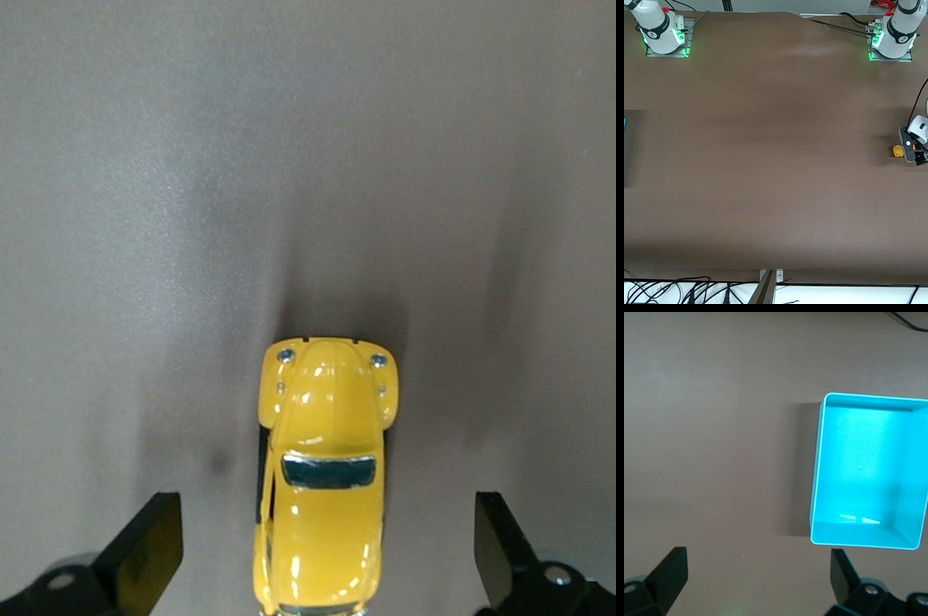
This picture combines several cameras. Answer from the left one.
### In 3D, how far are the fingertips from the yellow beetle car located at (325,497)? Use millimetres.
Close to 10 mm.

